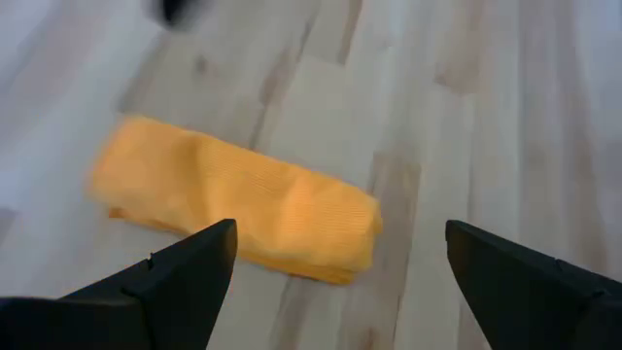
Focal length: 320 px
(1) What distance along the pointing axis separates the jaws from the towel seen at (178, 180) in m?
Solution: 0.095 metres.
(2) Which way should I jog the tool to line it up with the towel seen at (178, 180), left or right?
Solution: Left.
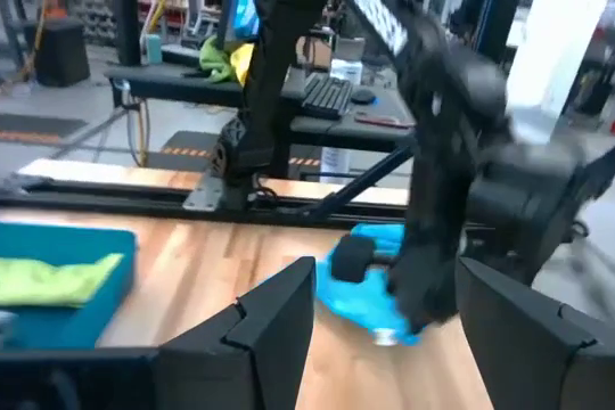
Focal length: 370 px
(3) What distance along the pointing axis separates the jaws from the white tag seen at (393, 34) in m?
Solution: 0.253 metres.
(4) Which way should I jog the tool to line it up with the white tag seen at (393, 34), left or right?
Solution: Right.
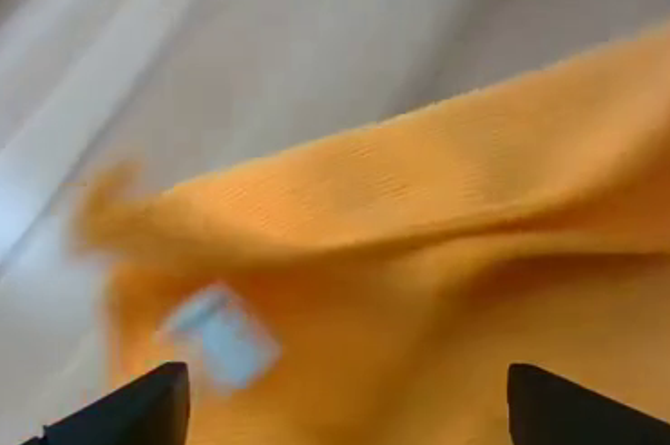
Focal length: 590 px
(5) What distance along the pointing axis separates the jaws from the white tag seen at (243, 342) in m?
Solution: 0.032 metres.
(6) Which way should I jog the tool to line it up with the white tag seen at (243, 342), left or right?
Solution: Left.
